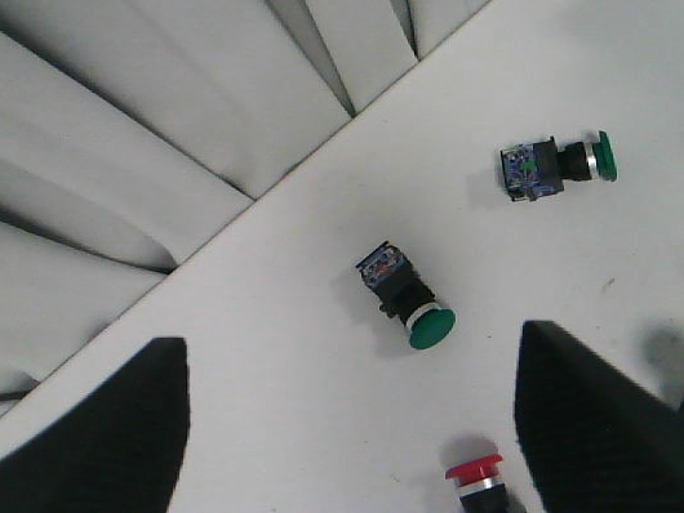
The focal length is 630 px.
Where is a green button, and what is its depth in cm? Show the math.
Pixel: (436, 322)
Opposite edges: (410, 343), (452, 312)
Apparent size = √((452 − 410)² + (343 − 312)²) = 52 px
True size ≈ 3.8 cm
Distance = focal length × true size ÷ apparent size = 630 × 3.8 ÷ 52 = 46.0 cm
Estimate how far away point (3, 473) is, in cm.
6.9
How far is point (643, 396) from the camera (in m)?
0.083
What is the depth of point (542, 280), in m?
0.460
